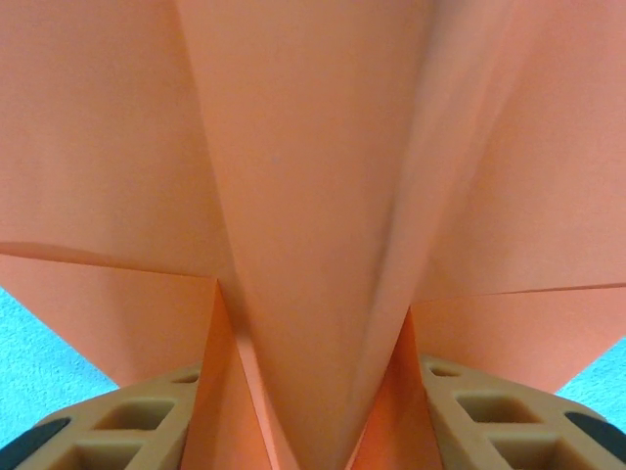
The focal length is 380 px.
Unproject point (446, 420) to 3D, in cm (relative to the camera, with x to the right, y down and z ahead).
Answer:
(2.2, 3.1, 6.1)

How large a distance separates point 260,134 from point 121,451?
5.6 cm

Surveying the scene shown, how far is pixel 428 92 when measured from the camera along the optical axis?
64 mm

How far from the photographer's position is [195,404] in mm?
67

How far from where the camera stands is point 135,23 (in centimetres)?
6.4

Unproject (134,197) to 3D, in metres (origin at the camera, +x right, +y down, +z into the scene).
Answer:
(-0.034, -0.007, 0.075)

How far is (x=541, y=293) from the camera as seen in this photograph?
7.9 cm

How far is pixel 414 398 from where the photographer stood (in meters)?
0.075

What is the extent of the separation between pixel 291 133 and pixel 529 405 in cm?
6.2

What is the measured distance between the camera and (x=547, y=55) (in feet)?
0.214

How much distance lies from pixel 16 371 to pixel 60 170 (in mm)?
59

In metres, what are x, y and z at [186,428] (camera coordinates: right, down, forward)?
(-0.020, 0.032, 0.061)

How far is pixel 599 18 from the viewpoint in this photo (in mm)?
63

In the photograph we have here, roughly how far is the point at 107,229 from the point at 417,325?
0.067 metres

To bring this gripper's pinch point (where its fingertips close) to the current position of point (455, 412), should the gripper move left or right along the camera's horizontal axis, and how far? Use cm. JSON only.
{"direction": "right", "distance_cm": 2.4}

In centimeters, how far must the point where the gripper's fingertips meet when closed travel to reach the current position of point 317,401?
1.1

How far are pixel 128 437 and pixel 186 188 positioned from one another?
4.4cm

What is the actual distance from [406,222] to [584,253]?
3.8cm

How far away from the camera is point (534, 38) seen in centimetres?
6.4

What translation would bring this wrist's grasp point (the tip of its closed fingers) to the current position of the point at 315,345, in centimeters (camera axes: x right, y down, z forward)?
(0.1, -1.1, -1.4)

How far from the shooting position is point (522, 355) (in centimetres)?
8.0
